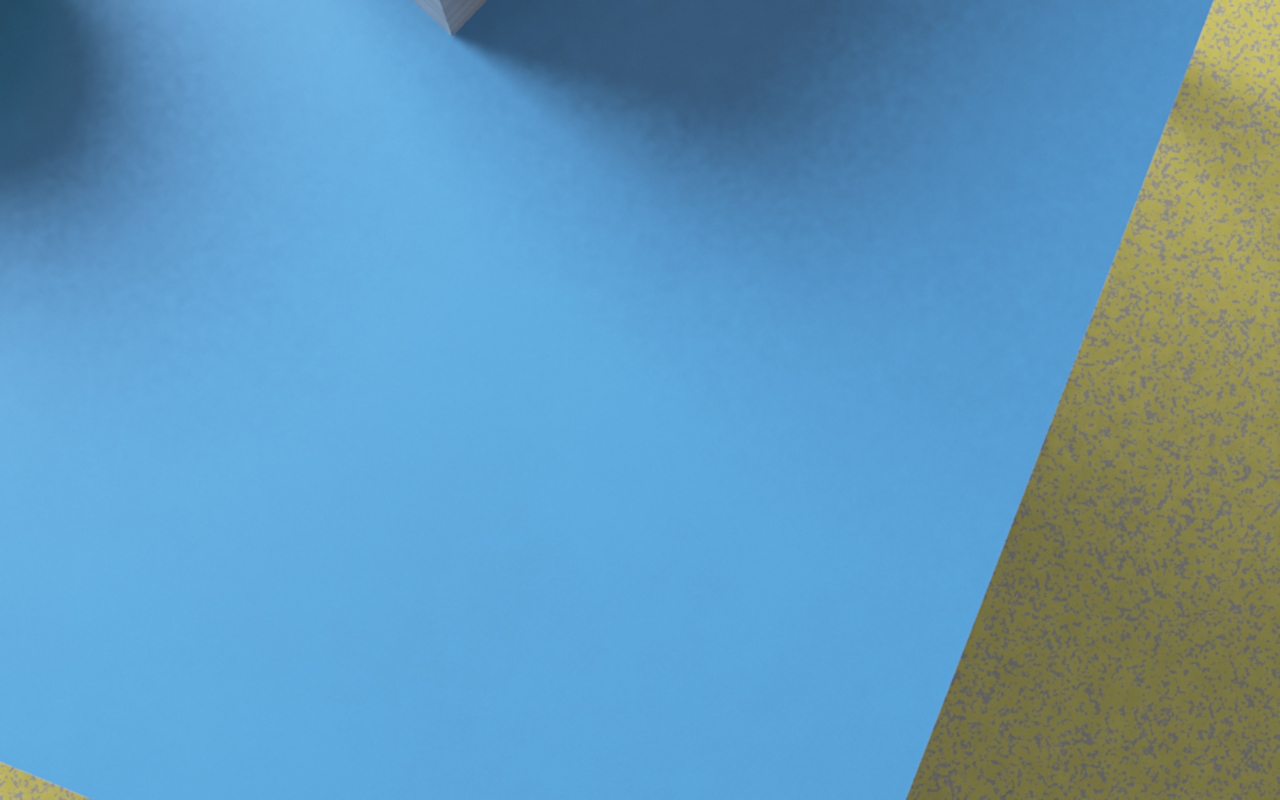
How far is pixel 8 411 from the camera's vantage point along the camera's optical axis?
1.405ft

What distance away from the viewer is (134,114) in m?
0.434

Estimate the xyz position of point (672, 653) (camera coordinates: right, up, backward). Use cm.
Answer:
(0.6, -4.7, -42.3)

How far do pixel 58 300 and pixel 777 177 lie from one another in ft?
0.454

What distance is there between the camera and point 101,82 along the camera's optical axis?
434mm

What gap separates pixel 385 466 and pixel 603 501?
0.136ft

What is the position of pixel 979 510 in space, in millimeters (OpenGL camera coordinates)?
(64, -21, -425)

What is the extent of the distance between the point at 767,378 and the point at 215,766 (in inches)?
4.95

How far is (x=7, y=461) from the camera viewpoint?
0.427m

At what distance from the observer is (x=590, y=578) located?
0.424m

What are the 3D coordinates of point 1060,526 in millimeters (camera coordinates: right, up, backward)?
(136, -41, -735)

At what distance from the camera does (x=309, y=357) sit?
429 millimetres

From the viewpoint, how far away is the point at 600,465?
42.6cm

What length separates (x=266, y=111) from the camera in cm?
43.3

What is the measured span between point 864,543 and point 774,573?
0.018 meters

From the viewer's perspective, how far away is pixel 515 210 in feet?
1.415

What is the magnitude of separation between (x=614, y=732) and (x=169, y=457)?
0.098 meters

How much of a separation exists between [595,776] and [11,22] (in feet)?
0.596
